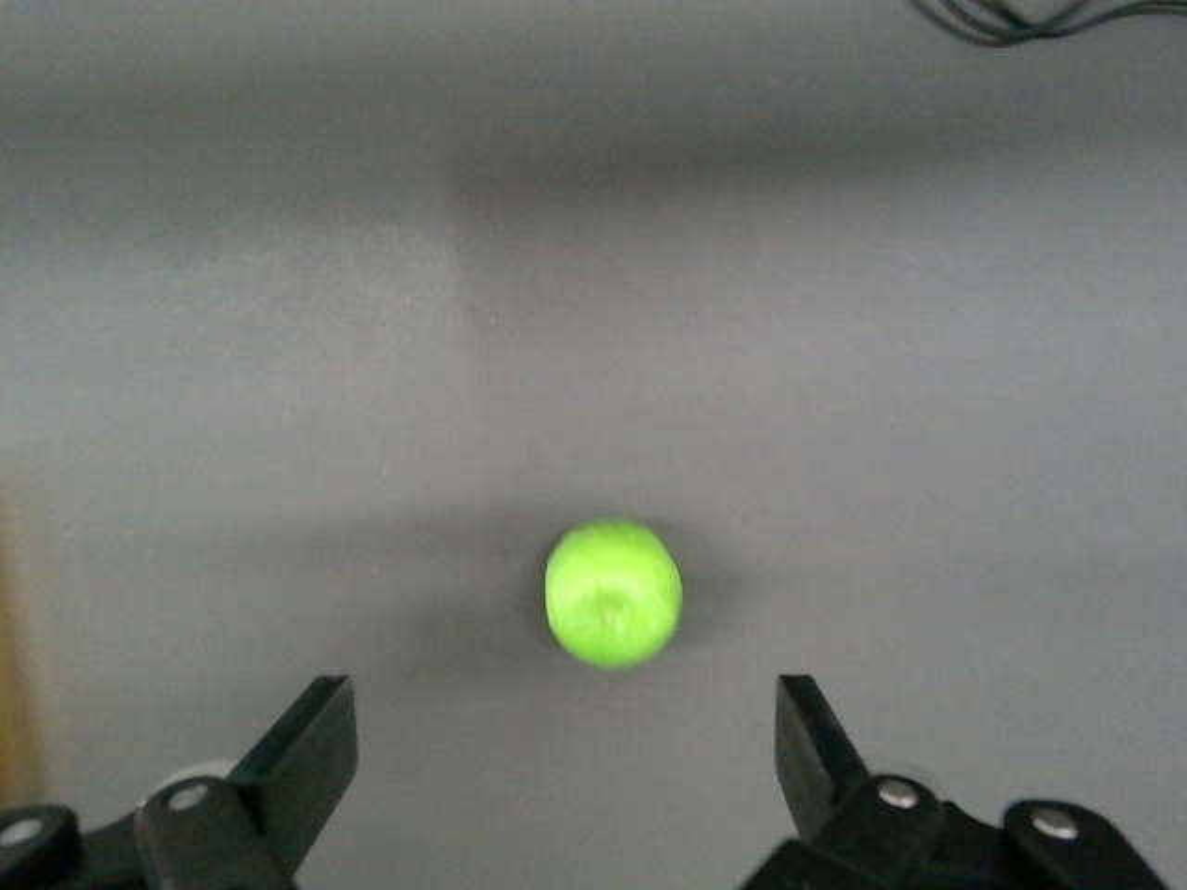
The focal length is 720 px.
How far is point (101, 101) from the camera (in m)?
0.422
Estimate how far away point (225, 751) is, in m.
0.475
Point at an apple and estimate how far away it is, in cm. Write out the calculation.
Position in the image: (612, 590)
Endpoints: (613, 520), (613, 668)
Apparent size = 668 - 520 = 148 px
True size ≈ 7.8 cm
Distance = focal length × true size / apparent size = 720 × 7.8 / 148 = 37.9 cm
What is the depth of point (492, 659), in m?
0.449
